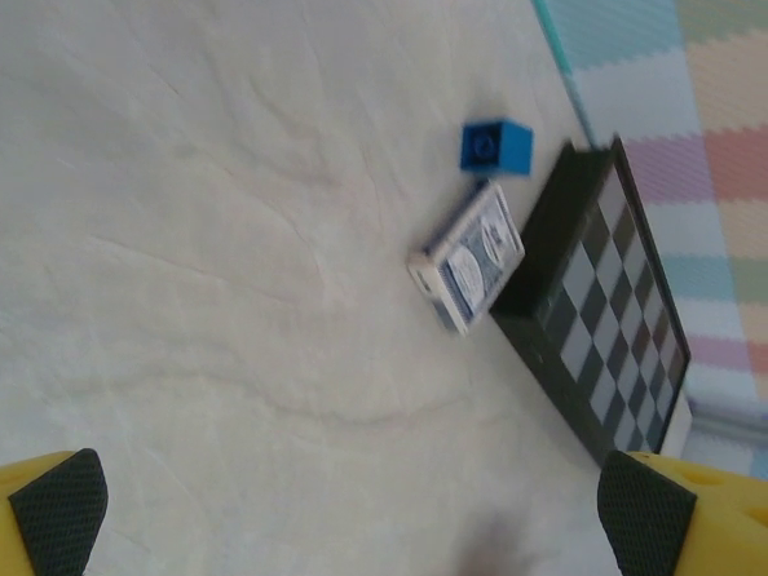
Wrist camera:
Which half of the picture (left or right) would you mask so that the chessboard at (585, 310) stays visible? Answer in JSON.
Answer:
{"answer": "left"}
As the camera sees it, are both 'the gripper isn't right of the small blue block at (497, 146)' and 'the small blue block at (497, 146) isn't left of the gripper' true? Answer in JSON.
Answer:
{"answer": "yes"}
